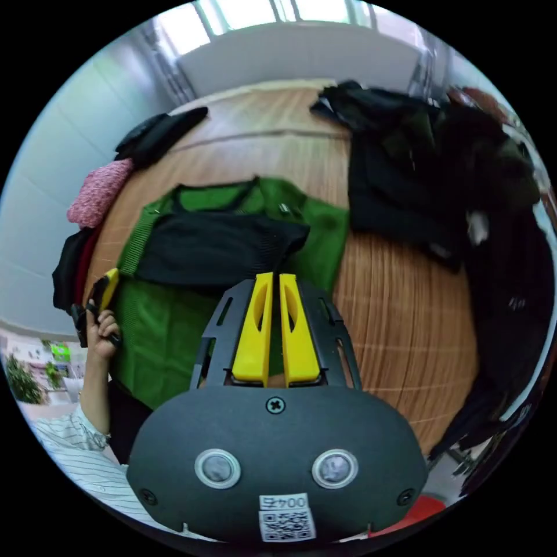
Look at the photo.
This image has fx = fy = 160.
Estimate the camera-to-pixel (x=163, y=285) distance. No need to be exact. Approx. 0.29 metres
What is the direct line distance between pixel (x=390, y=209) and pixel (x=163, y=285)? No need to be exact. Approx. 0.48 metres
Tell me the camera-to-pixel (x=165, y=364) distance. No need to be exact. Approx. 0.26 metres
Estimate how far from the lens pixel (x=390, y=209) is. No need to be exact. Approx. 0.25 metres
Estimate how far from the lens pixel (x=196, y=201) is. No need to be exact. Approx. 0.34 metres
